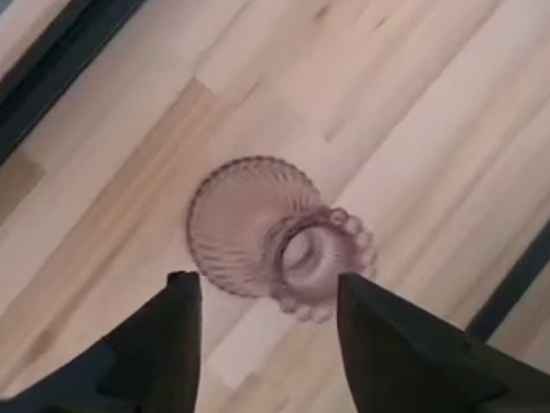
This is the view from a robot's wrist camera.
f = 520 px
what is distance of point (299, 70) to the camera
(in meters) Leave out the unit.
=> 0.255
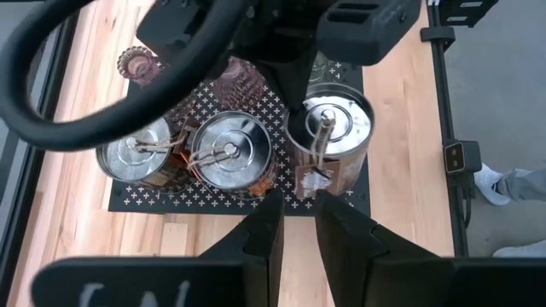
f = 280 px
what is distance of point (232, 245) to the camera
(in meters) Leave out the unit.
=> 0.063
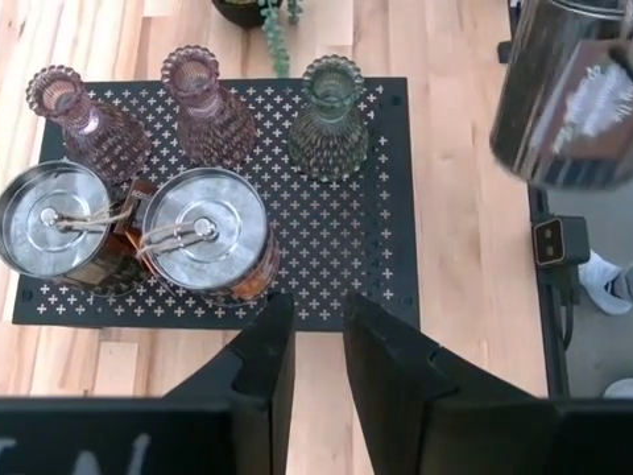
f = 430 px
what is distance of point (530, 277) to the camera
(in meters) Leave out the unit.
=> 0.483
